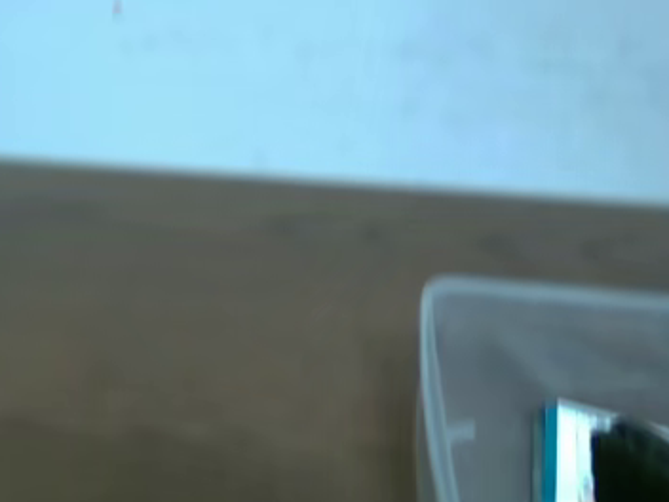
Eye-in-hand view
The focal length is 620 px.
The camera sees pixel (x=641, y=202) at a depth of 66.8 cm.
Between pixel (x=438, y=402) and pixel (x=183, y=263), the one closer to the camera is pixel (x=438, y=402).
Compared with pixel (x=29, y=459), pixel (x=187, y=57) is farther from the lens by 24.4 cm.
Between pixel (x=183, y=263) and pixel (x=445, y=445), the distance is 31.6 cm.
The camera's distance to pixel (x=208, y=46) comes out to 57.9 cm.
Pixel (x=29, y=459) and pixel (x=208, y=46) sit about 39.6 cm from each other.
Pixel (x=445, y=445) sits 25.8 cm from the camera.
